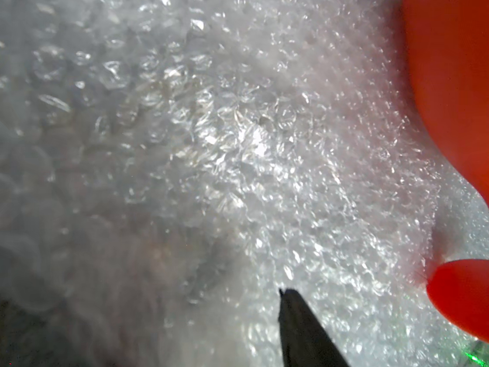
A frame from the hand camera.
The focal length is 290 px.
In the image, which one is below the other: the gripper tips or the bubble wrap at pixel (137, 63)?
In the image, the gripper tips are below the bubble wrap at pixel (137, 63).
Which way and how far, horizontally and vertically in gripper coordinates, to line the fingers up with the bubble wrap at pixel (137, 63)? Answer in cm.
You'd move 2.9 cm to the left and 6.9 cm up.
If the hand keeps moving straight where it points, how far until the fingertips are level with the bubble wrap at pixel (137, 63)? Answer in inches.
Around 1.2 in to go.
